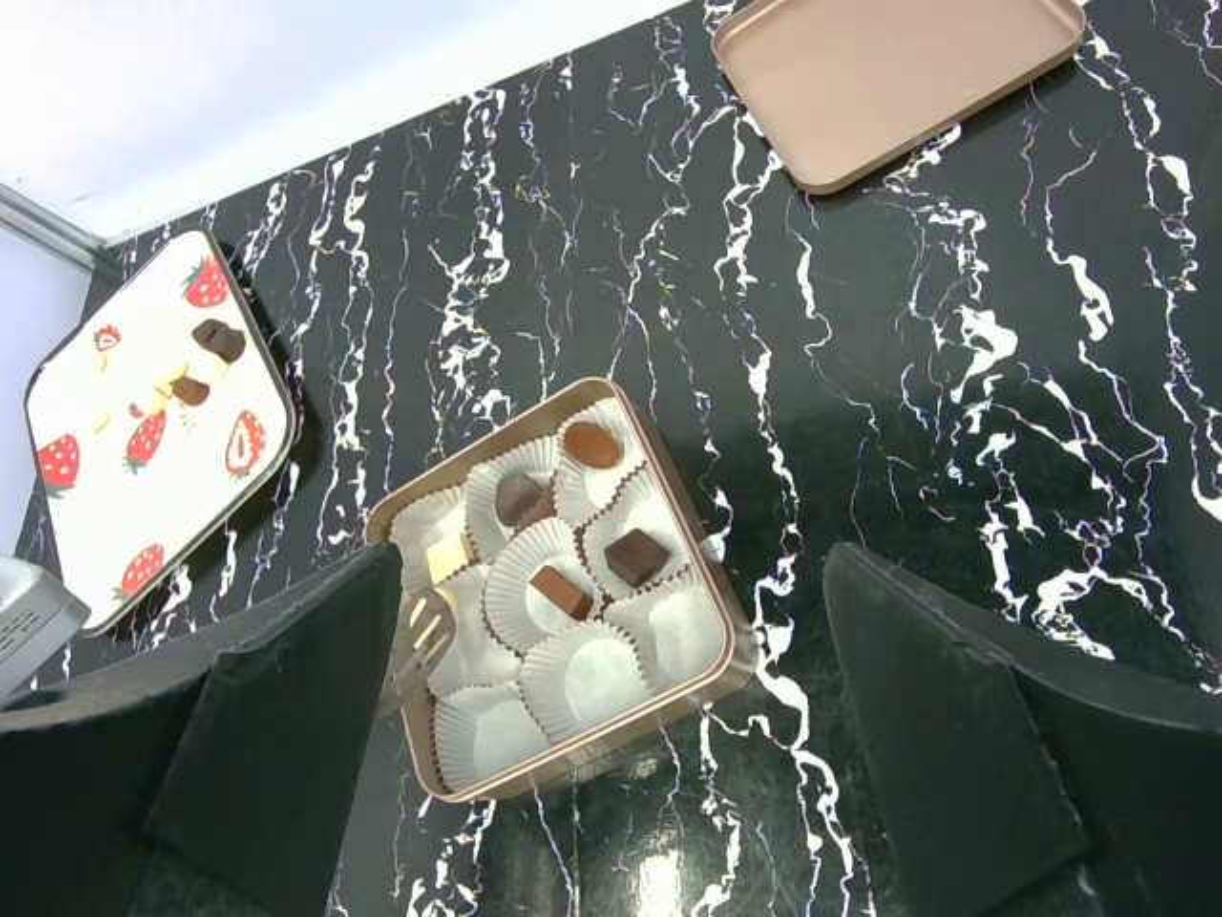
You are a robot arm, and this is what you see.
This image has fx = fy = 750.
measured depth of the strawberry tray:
67.5 centimeters
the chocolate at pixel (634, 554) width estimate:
2.8 centimeters
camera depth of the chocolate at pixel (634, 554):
42.4 centimeters
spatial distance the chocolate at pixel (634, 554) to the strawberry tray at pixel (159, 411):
50.5 centimeters
